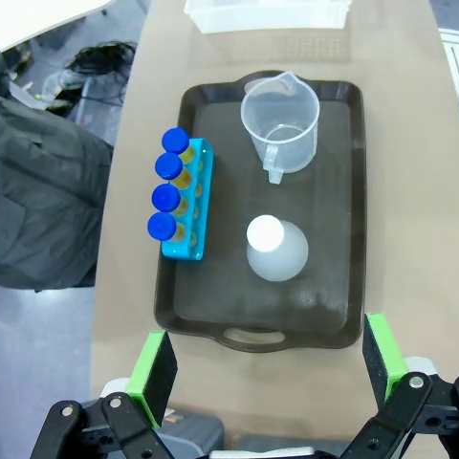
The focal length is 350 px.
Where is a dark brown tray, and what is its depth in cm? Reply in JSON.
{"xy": [212, 298], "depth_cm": 49.2}
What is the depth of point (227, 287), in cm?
49.0
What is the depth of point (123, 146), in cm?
57.9
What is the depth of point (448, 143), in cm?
45.9
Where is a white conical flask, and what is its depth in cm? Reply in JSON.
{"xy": [276, 251], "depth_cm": 36.3}
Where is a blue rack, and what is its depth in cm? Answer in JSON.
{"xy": [181, 251], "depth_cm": 45.8}
